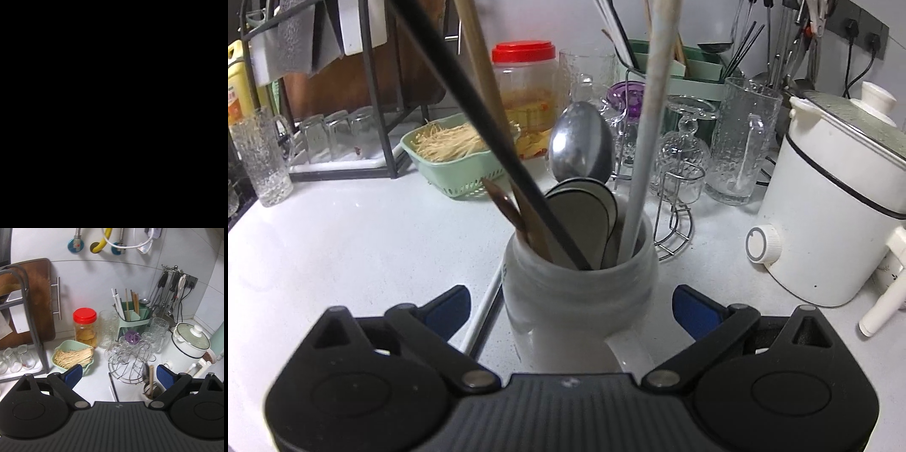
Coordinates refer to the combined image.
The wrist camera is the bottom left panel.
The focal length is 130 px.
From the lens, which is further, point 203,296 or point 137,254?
point 203,296

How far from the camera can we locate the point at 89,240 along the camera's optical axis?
34.2 cm

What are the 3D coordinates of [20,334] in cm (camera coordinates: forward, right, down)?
(37.1, -32.3, -1.6)

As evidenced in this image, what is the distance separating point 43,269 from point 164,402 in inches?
17.78

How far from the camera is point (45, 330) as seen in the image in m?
0.421

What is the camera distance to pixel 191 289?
0.713 m

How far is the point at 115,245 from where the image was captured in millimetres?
316

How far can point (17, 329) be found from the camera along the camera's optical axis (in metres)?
0.290

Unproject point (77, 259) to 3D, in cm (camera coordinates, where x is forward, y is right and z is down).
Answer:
(37.7, -12.4, -27.7)

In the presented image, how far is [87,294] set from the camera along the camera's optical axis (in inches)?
19.12

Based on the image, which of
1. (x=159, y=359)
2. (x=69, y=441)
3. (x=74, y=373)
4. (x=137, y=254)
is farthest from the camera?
(x=159, y=359)

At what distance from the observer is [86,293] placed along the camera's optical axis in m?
0.481

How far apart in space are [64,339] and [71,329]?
6.3cm

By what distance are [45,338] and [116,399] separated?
0.332 meters

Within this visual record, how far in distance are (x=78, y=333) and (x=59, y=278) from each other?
21.7 cm

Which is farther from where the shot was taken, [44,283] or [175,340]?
[175,340]

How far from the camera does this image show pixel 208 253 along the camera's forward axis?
558 millimetres
